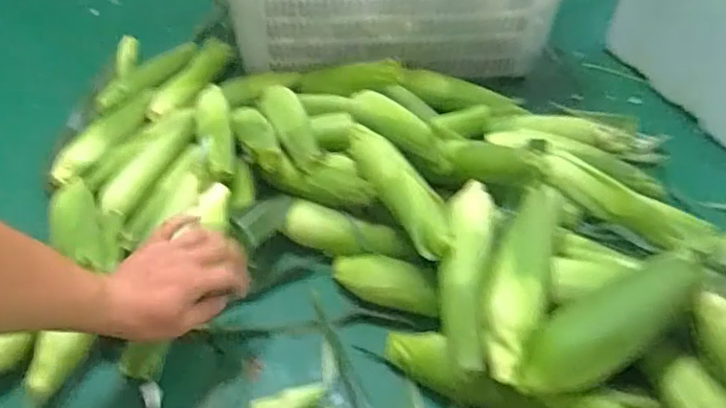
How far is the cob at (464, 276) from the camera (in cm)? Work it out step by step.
Edges: (474, 180), (459, 368)
True size ≈ 20.2 cm
Size in pixels = √((474 − 459)² + (368 − 180)²) = 189 px
Focal length ≈ 560 px
Distance from the camera = focal length × true size / size in pixels = 560 × 20.2 / 189 = 59.9 cm
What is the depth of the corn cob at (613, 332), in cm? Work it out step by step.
Edges: (519, 375), (706, 278)
True size ≈ 19.1 cm
Size in pixels = √((706 − 519)² + (375 − 278)²) = 211 px
Distance from the camera = focal length × true size / size in pixels = 560 × 19.1 / 211 = 50.7 cm
